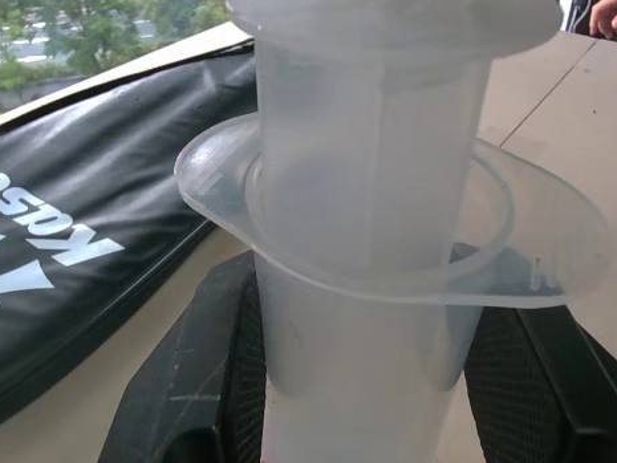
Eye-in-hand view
**Question:** Okay, pixel column 65, row 358 versus pixel column 548, row 341: which one's closer to the camera?
**Answer:** Pixel column 548, row 341

**Question:** How far from the camera would you say pixel column 207, row 328 is (inches)? Roughly is fine.
**Answer:** 3 inches

**Question:** how far away is pixel column 23, row 141 from pixel column 350, row 283
(in inches) Roughly is fine.
**Answer:** 14 inches

**Question:** Which sits further from the lens, pixel column 320, row 264 or pixel column 23, row 141?
**Answer:** Pixel column 23, row 141

